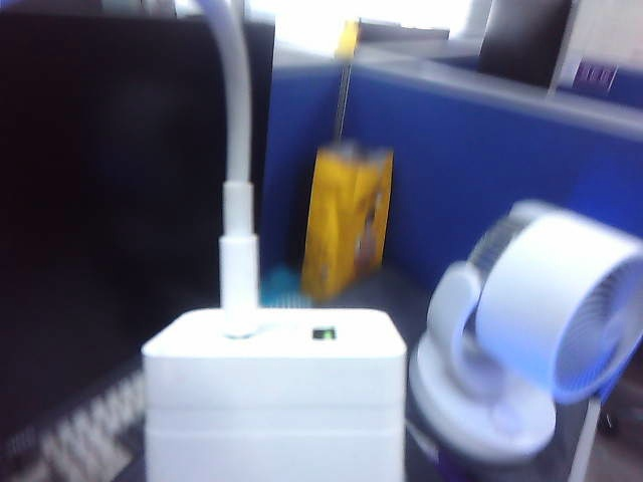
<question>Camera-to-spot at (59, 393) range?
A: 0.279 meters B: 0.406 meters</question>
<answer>B: 0.406 meters</answer>
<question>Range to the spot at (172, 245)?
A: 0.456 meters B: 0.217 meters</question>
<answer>A: 0.456 meters</answer>
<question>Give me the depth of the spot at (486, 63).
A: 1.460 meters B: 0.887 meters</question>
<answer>B: 0.887 meters</answer>
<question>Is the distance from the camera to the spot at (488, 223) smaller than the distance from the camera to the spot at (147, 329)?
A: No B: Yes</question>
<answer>A: No</answer>
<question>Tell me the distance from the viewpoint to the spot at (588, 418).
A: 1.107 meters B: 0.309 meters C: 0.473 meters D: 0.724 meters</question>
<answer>D: 0.724 meters</answer>
